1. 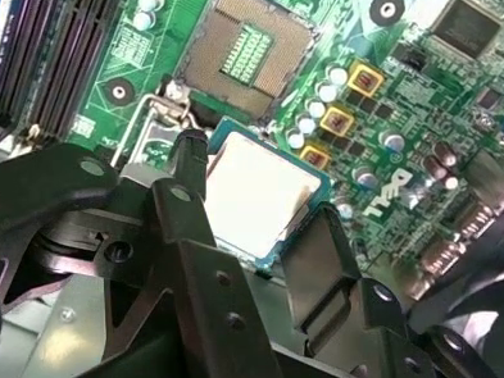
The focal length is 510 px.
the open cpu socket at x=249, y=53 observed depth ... 197 mm
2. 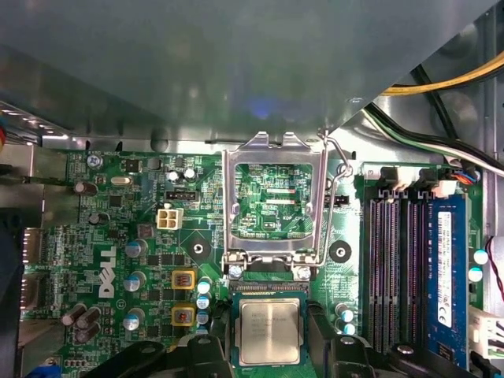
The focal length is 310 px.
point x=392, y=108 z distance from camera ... 181 mm
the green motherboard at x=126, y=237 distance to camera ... 161 mm
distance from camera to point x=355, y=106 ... 108 mm
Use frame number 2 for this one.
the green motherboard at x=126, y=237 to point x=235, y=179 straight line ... 64 mm
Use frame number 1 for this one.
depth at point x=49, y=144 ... 204 mm
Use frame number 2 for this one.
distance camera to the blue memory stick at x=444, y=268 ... 147 mm
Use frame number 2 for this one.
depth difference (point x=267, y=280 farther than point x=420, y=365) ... 60 mm
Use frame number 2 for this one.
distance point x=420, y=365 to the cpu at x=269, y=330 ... 71 mm
